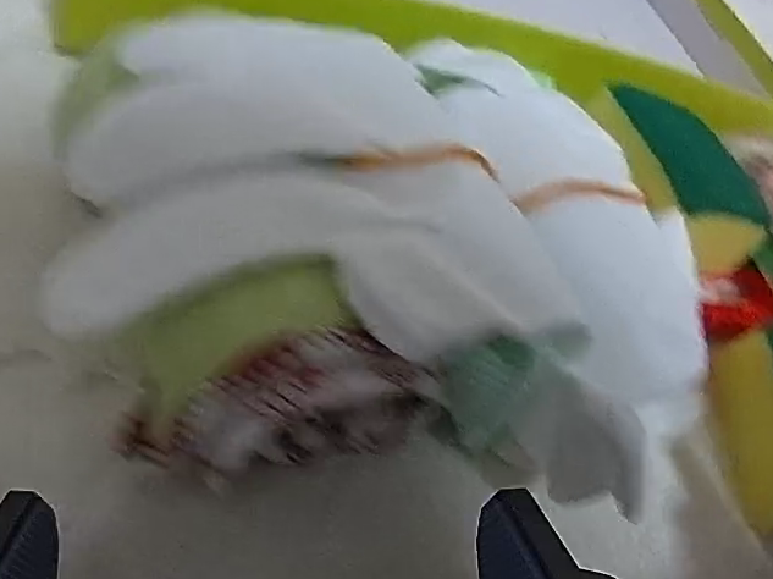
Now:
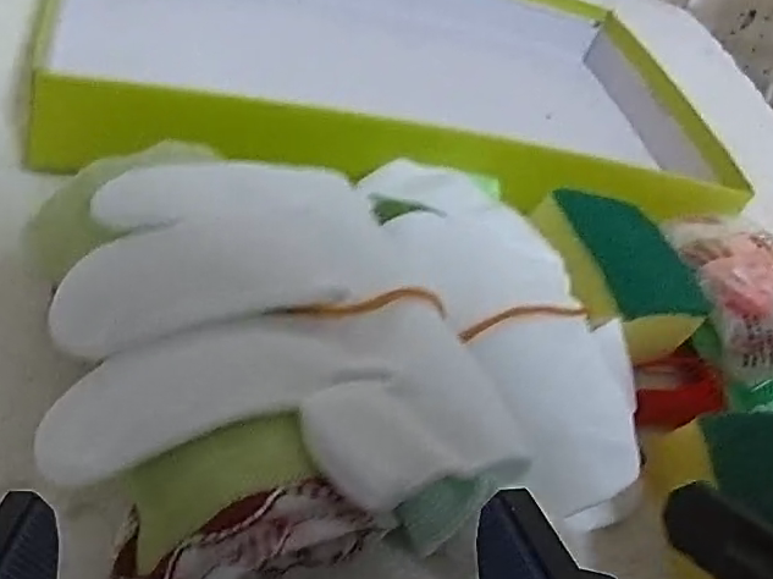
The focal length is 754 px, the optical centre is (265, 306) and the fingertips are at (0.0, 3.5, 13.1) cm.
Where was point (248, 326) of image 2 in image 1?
[281, 174]
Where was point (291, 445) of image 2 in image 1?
[325, 292]
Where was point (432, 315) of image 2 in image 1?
[482, 176]
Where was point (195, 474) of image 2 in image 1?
[218, 323]
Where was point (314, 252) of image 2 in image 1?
[355, 100]
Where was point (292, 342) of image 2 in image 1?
[328, 190]
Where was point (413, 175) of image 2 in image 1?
[462, 54]
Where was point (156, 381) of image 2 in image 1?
[178, 226]
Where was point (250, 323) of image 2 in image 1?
[283, 170]
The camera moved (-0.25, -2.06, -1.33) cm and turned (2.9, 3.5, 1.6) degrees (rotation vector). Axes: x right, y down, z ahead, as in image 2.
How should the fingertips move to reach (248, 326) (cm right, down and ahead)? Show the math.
Match in image 1: (281, 174)
Lens distortion: small
Corrected for the turn = (281, 174) rotated by (-2.9, -3.5, -1.6) degrees = (232, 213)
Disparity in y = 213 - 326 = -113 px
Pixels from centre = 213 - 306 = -93 px
Depth = (focal length * move down - pixels from centre * move ahead) / disparity = (754 * (-2.06) - (-93) * (-1.33)) / (-113) = (-1553.24 - 123.69) / (-113) = -1676.93 / (-113) = 14.8 cm
Right of the camera = (x - centre x) * depth / focal length = (248 - 265) * 14.8 / 754 = -0.3 cm
Down from the camera = (y - centre y) * depth / focal length = (326 - 306) * 14.8 / 754 = 0.4 cm
Offset = (right, down, depth) - fingertips = (-0.3, 0.4, 14.8) - (0.0, 3.5, 13.1) = (-0.3, -3.1, 1.7) cm
Between the fingers? no
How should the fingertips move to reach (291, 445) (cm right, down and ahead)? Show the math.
Match in image 1: (325, 292)
Lens distortion: small
Corrected for the turn = (325, 292) rotated by (-2.9, -3.5, -1.6) degrees = (279, 329)
Disparity in y = 329 - 445 = -116 px
Pixels from centre = 329 - 306 = 23 px
Depth = (focal length * move down - pixels from centre * move ahead) / disparity = (754 * (-2.06) - 23 * (-1.33)) / (-116) = (-1553.24 - (-30.59)) / (-116) = -1522.65 / (-116) = 13.1 cm
Right of the camera = (x - centre x) * depth / focal length = (291 - 265) * 13.1 / 754 = 0.5 cm
Down from the camera = (y - centre y) * depth / focal length = (445 - 306) * 13.1 / 754 = 2.4 cm
Offset = (right, down, depth) - fingertips = (0.5, 2.4, 13.1) - (0.0, 3.5, 13.1) = (0.5, -1.1, 0.0) cm
Between the fingers? yes
